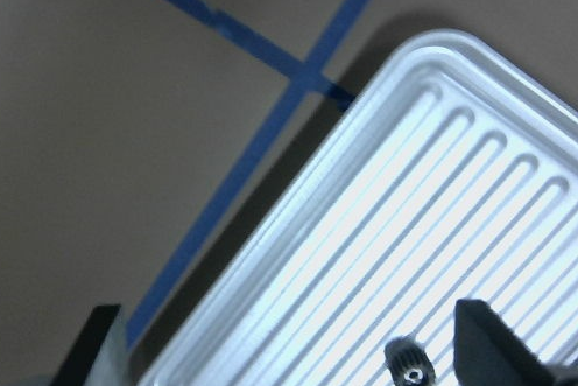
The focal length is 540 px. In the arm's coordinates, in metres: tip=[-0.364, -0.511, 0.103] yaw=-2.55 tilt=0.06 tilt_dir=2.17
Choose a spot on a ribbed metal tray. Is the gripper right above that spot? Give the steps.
Ribbed metal tray: at (459, 183)
Spot straight below the gripper: (270, 198)
Offset right in the image ≈ 0.092 m
Offset up in the image ≈ 0.007 m
Image right, in the arm's axes = (cos(yaw), sin(yaw)) = (cos(-2.55), sin(-2.55)) = (-0.830, -0.558)
Image up, in the arm's axes = (-sin(yaw), cos(yaw)) = (0.558, -0.830)
Move = offset right * image right + offset up * image up = 0.092 * (-0.830, -0.558) + 0.007 * (0.558, -0.830) = (-0.072, -0.057) m
Target = tip + move = (-0.364, -0.511) + (-0.072, -0.057) = (-0.436, -0.568) m
Length of the move = sqrt((-0.072)^2 + (-0.057)^2) = 0.092 m
Lined up (within 0.02 m)? 0.092 >= 0.02, so no
